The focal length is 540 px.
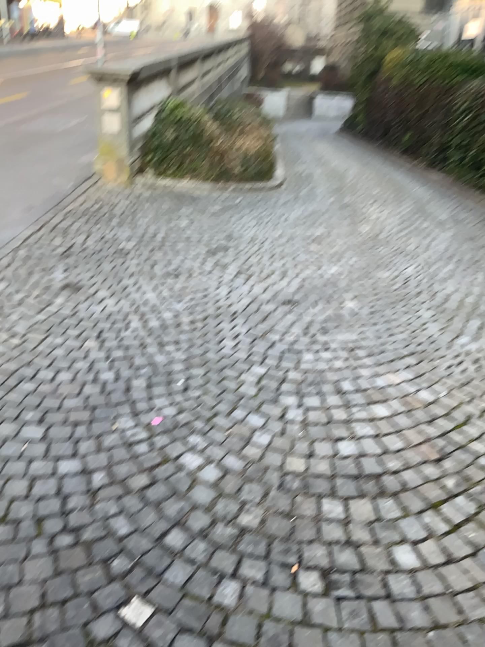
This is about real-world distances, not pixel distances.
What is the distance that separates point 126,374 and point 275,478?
0.92 m

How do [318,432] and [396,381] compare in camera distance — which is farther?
[396,381]

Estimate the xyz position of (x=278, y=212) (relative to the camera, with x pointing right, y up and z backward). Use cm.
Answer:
(33, 94, -486)

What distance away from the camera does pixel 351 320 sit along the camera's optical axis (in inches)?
124

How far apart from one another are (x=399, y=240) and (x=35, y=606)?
387 cm

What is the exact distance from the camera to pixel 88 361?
262 centimetres

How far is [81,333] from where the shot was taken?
2.83 meters

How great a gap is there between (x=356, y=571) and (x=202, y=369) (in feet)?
3.99

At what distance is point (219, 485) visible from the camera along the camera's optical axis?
78.2 inches

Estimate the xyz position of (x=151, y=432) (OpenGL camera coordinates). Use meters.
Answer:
(-0.37, -0.48, -2.22)

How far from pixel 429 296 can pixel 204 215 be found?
200cm

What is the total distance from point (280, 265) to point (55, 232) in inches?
66.7

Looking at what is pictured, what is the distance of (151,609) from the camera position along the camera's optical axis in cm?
153

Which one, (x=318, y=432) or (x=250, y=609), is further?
(x=318, y=432)

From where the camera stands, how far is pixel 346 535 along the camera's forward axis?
1.81 metres

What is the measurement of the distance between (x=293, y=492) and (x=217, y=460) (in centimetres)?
32

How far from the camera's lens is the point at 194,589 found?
1597mm

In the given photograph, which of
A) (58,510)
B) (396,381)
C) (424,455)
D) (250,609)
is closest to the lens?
(250,609)

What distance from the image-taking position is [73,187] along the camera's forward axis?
4.89 m

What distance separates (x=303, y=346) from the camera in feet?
9.37

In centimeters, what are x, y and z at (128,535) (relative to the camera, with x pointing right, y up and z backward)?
(-37, -72, -177)

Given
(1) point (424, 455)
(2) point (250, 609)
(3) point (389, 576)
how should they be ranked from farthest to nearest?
(1) point (424, 455) → (3) point (389, 576) → (2) point (250, 609)

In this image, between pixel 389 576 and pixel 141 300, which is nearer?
pixel 389 576
